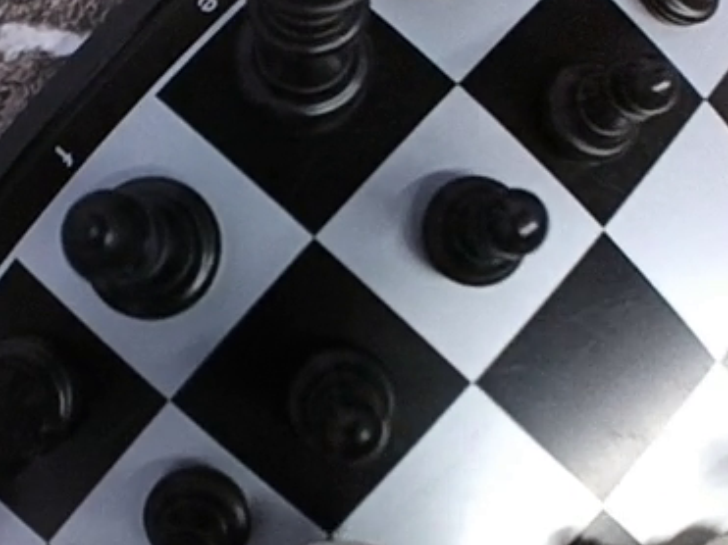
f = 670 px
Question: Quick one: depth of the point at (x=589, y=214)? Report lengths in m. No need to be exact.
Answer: 0.10

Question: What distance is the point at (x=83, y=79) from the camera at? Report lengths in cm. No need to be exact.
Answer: 9

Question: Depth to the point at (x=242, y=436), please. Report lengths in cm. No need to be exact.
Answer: 9

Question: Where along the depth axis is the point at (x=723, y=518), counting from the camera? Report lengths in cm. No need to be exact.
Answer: 10

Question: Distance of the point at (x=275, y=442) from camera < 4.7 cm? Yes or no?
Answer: No.

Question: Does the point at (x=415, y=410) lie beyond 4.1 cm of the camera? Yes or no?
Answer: Yes.

